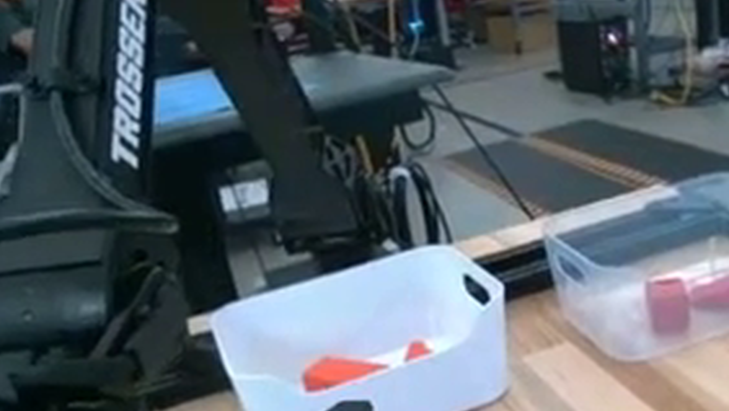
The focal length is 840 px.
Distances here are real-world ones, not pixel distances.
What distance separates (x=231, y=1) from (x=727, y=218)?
0.496 m

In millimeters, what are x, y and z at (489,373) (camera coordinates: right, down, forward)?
(91, 121, 586)

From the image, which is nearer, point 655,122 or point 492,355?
point 492,355

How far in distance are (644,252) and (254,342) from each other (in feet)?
1.246

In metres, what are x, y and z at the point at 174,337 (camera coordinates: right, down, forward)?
(-0.070, 0.051, 0.329)

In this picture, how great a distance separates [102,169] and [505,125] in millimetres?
4627

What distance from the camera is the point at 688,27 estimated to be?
15.940 ft

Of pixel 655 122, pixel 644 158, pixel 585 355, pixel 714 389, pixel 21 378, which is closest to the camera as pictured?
pixel 21 378

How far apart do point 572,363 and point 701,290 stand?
0.372ft

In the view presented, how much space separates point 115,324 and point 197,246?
2.687ft

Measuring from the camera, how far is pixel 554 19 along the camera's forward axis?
17.114 ft

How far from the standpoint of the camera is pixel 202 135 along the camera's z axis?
3.584 feet

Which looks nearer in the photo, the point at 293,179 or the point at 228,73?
the point at 228,73

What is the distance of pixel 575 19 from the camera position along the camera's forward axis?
5069 mm

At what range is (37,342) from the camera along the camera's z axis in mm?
320

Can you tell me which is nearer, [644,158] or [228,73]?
[228,73]

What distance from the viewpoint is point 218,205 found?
112.3cm

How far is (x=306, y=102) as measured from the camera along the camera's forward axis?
0.587 m

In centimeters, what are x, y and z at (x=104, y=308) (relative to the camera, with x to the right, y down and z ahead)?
(-9.1, 3.8, 31.7)

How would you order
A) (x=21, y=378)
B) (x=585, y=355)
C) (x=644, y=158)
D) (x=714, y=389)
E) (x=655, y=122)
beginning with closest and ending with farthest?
(x=21, y=378)
(x=714, y=389)
(x=585, y=355)
(x=644, y=158)
(x=655, y=122)

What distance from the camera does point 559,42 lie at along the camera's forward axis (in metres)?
5.224

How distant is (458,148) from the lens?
4.510 metres

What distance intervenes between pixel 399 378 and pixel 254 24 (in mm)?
242
